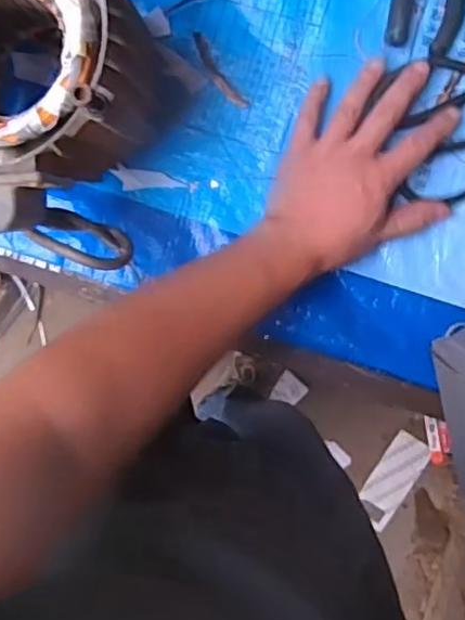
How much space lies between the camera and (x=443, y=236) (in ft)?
1.69

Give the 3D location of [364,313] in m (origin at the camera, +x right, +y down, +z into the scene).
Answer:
(0.104, 0.001, 0.523)

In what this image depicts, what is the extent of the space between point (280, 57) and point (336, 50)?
0.145 feet

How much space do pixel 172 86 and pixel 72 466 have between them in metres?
0.31

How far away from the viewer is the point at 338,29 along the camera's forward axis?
1.633 feet

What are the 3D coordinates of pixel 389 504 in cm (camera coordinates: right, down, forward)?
(32.8, 40.2, 141.7)

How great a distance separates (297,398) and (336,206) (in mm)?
944

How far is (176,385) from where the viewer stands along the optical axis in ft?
1.28

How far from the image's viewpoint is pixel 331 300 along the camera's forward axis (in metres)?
0.52

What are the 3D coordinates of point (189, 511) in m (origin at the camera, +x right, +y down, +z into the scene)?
(-0.026, 0.120, 0.407)

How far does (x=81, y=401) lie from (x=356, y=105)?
0.30 m

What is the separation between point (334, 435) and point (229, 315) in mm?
1030

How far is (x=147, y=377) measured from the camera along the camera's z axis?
14.56 inches

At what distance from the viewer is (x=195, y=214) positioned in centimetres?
51.8

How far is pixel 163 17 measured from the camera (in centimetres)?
49.1

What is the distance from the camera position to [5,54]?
1.621 ft

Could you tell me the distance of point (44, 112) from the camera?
35.8 cm
